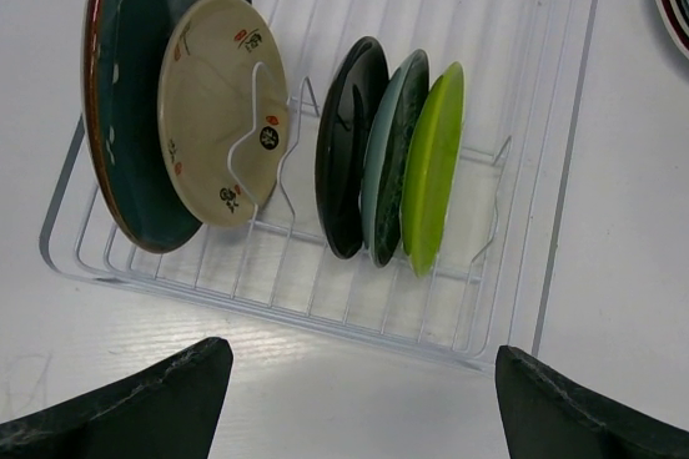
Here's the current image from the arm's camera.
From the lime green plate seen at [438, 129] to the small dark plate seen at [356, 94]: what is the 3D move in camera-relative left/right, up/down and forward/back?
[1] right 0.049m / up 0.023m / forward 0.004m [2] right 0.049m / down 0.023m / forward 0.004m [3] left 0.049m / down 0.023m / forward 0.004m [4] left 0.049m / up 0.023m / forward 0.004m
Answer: 4
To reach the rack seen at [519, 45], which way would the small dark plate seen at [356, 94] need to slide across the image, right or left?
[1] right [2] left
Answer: 1
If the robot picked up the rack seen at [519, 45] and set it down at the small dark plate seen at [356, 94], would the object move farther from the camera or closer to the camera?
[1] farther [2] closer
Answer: 2
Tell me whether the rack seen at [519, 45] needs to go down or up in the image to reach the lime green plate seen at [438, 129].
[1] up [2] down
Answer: 2
